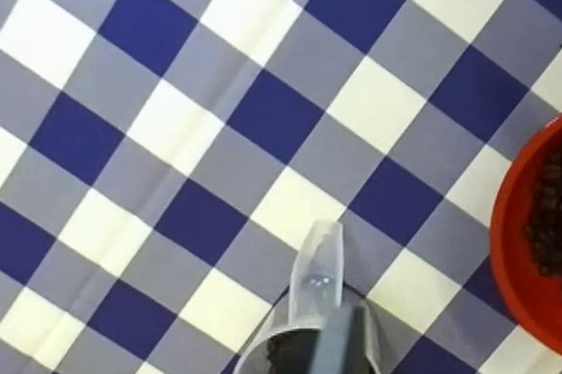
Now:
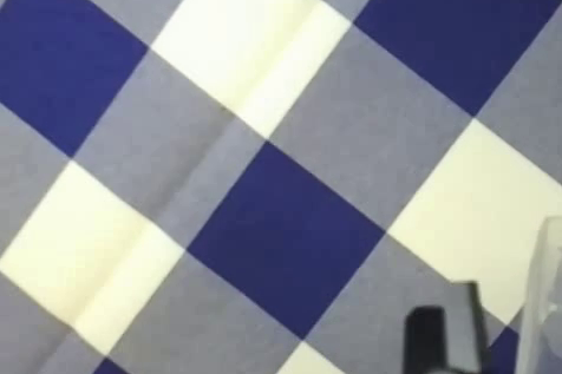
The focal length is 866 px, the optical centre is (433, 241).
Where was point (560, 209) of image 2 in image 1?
[326, 210]
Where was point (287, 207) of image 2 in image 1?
[201, 206]
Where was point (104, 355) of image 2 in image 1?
[118, 276]
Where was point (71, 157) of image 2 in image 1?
[91, 185]
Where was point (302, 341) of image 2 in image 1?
[214, 267]
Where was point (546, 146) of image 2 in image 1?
[322, 177]
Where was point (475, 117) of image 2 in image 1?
[288, 164]
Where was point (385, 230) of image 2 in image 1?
[249, 216]
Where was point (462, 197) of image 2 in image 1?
[284, 201]
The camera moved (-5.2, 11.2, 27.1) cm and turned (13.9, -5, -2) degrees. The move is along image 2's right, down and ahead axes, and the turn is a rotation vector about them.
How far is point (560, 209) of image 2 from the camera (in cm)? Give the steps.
Same point in image 1: (326, 210)
Lens distortion: small
With the camera's turn undone = (326, 210) rotated by (-13.9, 5, 2) degrees = (398, 420)
Disparity in y = 420 - 209 = 211 px
Pixels from centre = 420 - 241 = 179 px
Depth = (focal length × move down - pixels from centre × move ahead) / disparity = (866 × 11.2 - 179 × 27.1) / 211 = (9699.2 - 4850.9) / 211 = 4848.3 / 211 = 23.0 cm
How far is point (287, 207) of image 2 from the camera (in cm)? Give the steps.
Same point in image 1: (201, 206)
Lens distortion: small
With the camera's turn undone = (201, 206) rotated by (-13.9, 5, 2) degrees = (275, 410)
Disparity in y = 410 - 207 = 203 px
Pixels from centre = 410 - 241 = 169 px
Depth = (focal length × move down - pixels from centre × move ahead) / disparity = (866 × 11.2 - 169 × 27.1) / 203 = (9699.2 - 4579.9) / 203 = 5119.3 / 203 = 25.2 cm
